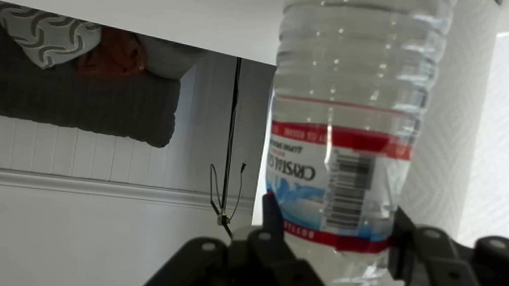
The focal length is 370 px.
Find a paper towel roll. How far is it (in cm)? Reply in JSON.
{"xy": [433, 195], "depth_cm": 22.9}
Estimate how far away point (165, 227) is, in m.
1.844
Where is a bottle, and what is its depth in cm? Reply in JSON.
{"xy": [363, 31], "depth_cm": 12.0}
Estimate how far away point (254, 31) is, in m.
0.413
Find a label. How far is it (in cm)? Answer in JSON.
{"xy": [337, 167], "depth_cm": 12.6}
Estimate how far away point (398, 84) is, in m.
0.123
